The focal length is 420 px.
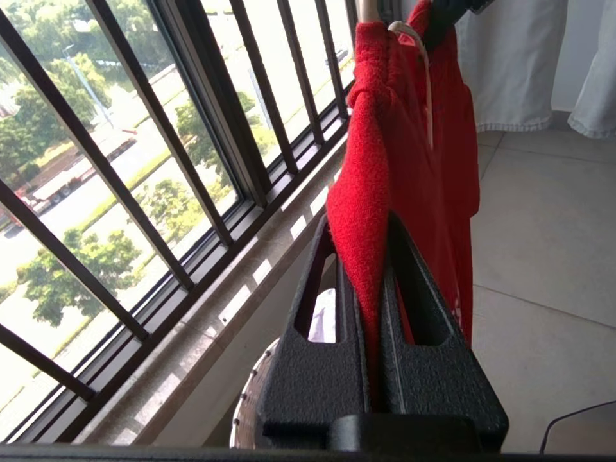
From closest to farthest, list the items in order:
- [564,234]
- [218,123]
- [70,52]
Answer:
[70,52] → [218,123] → [564,234]

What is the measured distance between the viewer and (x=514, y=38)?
0.779 m

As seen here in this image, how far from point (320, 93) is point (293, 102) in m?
0.117

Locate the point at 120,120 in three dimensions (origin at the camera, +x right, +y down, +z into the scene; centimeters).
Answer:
(-31.5, -18.5, 71.2)

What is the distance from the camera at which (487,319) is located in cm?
103.1

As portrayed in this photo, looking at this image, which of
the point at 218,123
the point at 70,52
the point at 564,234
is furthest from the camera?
the point at 564,234

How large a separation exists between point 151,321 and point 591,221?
1199mm

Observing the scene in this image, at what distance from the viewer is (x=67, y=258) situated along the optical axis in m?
0.651

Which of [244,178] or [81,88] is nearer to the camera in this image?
[81,88]

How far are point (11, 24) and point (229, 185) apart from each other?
53.5cm

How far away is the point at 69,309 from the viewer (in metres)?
0.731

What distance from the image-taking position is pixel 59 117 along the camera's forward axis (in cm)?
60.1

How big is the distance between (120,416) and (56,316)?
0.220m

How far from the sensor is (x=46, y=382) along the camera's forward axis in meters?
0.734

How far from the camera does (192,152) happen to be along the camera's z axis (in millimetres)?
889

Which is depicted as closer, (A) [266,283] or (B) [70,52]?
(B) [70,52]

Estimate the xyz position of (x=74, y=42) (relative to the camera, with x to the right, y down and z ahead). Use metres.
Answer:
(-0.342, -0.278, 0.624)

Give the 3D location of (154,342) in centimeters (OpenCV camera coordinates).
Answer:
(-30.0, 21.9, 82.3)

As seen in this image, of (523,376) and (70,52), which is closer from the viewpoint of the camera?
(70,52)

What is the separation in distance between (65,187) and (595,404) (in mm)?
1086

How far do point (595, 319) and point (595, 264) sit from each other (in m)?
0.177

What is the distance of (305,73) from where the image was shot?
39.96 inches

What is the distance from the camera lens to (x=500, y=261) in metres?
1.143
